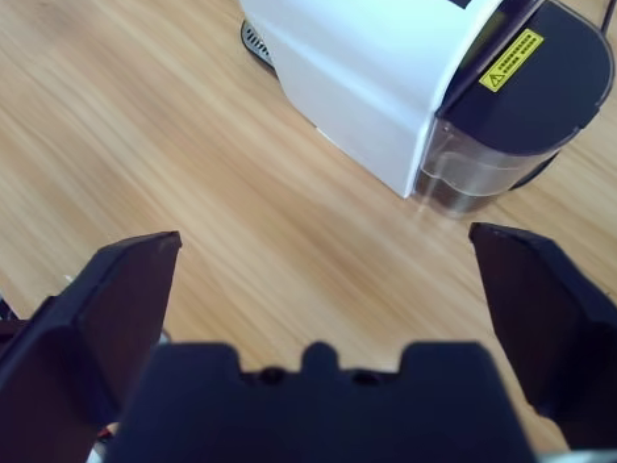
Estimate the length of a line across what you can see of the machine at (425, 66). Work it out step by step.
Physical size ~ 27.2 cm
Edges: (269, 66), (615, 66)
Apparent size = 615 - 269 = 346 px
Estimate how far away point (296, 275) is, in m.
0.400
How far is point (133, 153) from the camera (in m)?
0.449
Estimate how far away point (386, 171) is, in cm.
37.1
